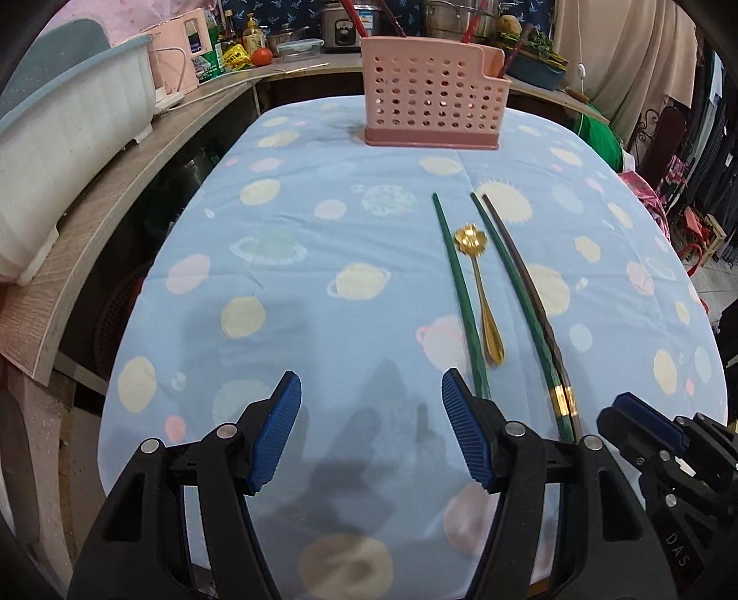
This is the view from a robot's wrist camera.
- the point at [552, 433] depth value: 13.8 cm
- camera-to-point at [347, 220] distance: 24.1 cm
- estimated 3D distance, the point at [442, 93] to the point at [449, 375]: 31.8 cm
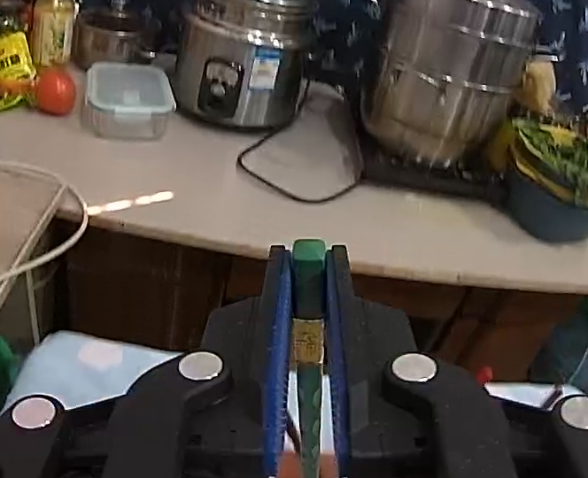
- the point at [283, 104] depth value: 97.4 cm
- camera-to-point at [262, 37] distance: 86.4 cm
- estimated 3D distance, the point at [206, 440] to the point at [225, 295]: 85.9 cm
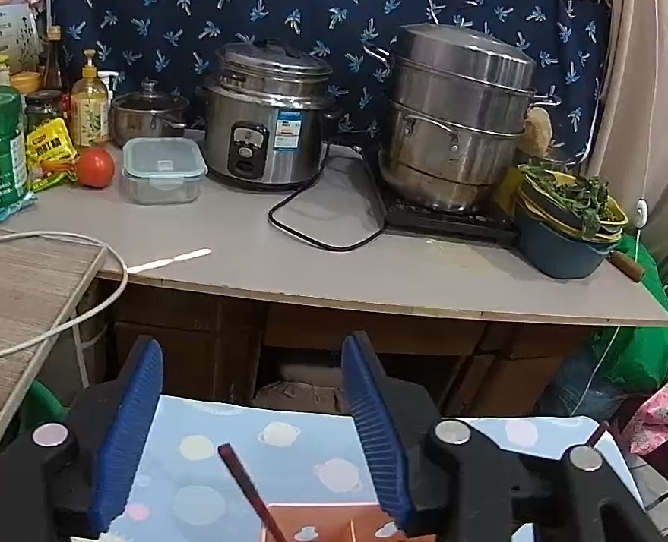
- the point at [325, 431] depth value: 49.8 cm
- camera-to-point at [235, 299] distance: 79.2 cm
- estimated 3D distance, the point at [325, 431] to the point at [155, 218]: 45.8 cm
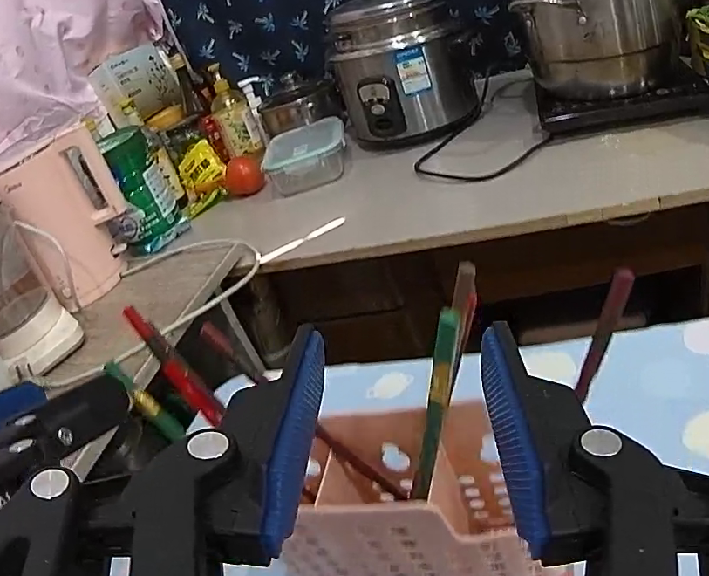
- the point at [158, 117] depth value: 111.7 cm
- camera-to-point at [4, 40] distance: 75.0 cm
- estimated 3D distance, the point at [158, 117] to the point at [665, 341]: 108.7 cm
